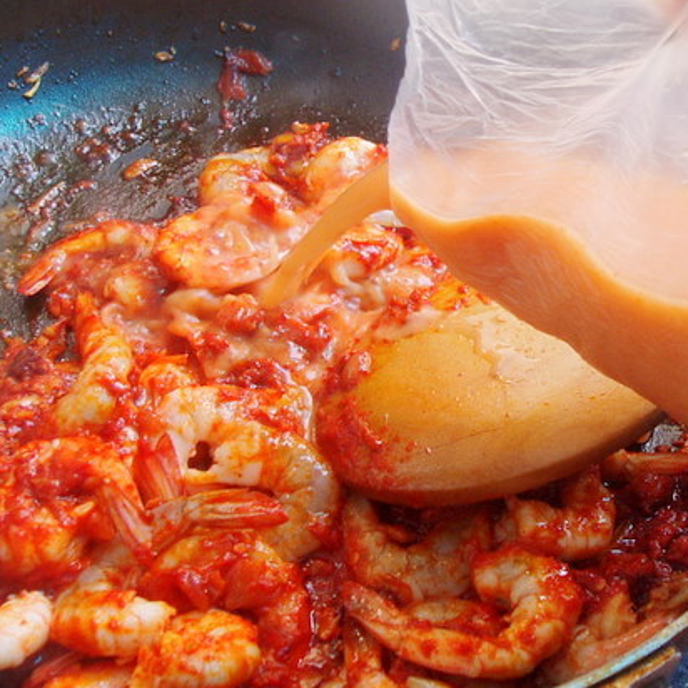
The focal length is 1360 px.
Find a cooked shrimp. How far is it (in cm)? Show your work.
Pixel: (476, 653)
Opposite edges: (371, 633), (583, 603)
Apparent size = √((583 − 371)² + (633 − 603)²) = 214 px
Actual size ≈ 5.0 cm
Depth = focal length × actual size / apparent size = 1360 × 5.0 / 214 = 31.8 cm
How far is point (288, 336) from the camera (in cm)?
38.9
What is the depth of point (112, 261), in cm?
40.9
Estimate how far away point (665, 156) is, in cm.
28.7
